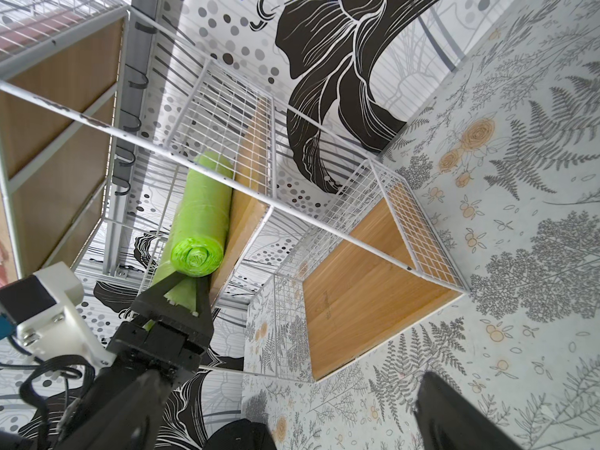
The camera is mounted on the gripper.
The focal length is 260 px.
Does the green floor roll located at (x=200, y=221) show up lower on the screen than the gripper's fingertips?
no

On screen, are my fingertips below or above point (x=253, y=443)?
above

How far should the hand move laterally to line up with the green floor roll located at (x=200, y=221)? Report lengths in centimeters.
8.4 to the left

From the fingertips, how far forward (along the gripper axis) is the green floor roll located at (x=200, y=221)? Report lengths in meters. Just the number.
0.159

